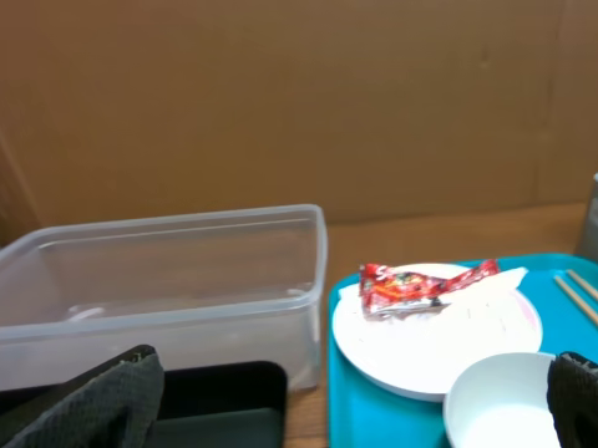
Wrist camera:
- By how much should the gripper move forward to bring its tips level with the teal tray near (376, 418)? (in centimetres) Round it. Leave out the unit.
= 14
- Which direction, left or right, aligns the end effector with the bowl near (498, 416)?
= right
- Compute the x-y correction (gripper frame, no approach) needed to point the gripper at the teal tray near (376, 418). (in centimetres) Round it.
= 2 to the right; 19 down
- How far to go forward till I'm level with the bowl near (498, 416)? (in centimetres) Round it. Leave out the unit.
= 13
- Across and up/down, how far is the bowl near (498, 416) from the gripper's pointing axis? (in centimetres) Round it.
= 10 to the right; 17 down
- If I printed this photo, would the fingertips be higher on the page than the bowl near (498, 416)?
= yes
